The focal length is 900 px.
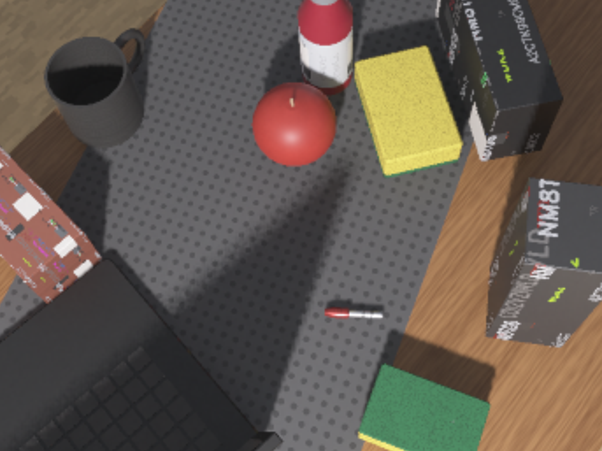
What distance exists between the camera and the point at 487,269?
0.819 metres

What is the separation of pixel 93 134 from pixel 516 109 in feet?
1.280

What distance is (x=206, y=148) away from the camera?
0.876 m

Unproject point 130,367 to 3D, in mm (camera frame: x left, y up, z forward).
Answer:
(148, -122, 786)

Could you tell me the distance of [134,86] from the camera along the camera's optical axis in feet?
2.787

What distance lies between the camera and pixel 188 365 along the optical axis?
2.574 feet

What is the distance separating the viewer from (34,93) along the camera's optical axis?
1857 millimetres

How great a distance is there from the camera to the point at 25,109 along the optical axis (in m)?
1.844

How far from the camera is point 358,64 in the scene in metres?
0.862

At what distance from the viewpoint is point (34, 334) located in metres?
0.801

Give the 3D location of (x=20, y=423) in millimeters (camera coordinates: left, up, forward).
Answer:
(239, -168, 772)

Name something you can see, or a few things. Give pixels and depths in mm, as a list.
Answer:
- box (495,51): 788 mm
- bottle (325,32): 792 mm
